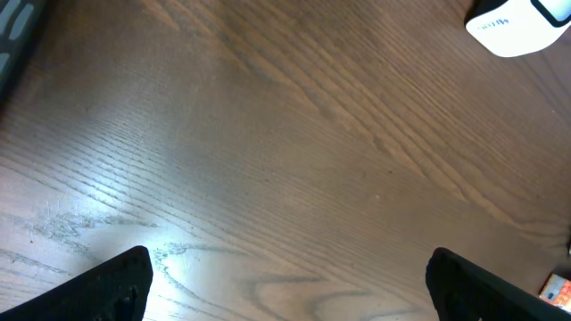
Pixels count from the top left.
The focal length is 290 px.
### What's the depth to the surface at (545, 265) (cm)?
Around 52.9 centimetres

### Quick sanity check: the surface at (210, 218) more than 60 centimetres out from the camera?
No

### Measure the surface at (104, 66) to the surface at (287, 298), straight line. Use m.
Around 0.325 metres

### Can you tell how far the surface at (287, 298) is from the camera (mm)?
Around 368 millimetres

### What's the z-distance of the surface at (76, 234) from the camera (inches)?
Around 10.8 inches

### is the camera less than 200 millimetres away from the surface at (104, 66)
No

